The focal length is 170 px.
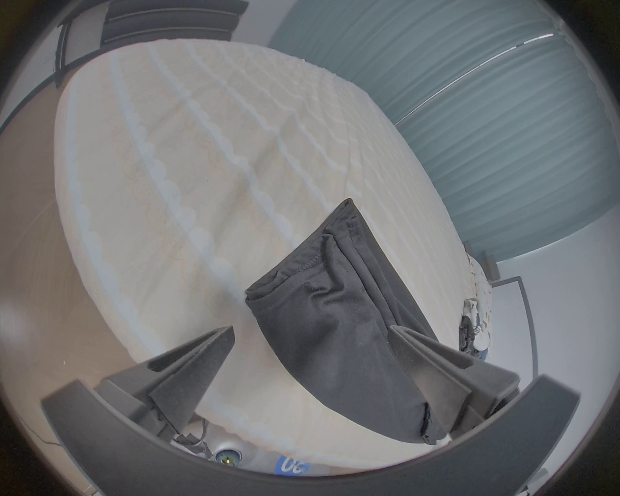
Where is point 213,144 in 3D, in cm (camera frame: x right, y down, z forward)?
(-10.2, -11.0, 14.6)

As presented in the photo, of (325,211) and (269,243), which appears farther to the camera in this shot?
(325,211)

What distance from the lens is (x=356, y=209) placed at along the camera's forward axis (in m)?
0.237

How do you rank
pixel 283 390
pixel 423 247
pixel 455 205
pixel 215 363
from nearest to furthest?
1. pixel 215 363
2. pixel 283 390
3. pixel 423 247
4. pixel 455 205

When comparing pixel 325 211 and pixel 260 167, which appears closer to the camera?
pixel 260 167

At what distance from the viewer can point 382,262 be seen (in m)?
0.240

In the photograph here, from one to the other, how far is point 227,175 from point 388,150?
570 millimetres

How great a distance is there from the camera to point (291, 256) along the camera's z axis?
160 millimetres

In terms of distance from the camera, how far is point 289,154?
20.8cm

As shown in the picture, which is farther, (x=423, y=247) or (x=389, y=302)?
(x=423, y=247)

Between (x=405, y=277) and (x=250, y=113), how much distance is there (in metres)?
0.371

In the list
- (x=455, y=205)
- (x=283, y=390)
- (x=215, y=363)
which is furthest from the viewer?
(x=455, y=205)

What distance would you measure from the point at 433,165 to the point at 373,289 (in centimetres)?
160.9

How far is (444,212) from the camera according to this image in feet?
2.771

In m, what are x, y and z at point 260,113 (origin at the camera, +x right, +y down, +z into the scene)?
(-0.073, -0.198, 0.201)

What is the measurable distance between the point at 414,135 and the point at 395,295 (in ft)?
5.142

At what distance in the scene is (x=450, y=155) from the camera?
1.048 meters

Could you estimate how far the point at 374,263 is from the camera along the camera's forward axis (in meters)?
0.218

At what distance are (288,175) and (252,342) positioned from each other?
0.597ft

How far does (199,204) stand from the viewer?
124 mm

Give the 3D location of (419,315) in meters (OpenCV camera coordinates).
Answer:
(0.200, 0.123, 0.259)

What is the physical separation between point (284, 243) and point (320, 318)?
8.0cm

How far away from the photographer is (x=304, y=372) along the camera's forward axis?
13.0 cm
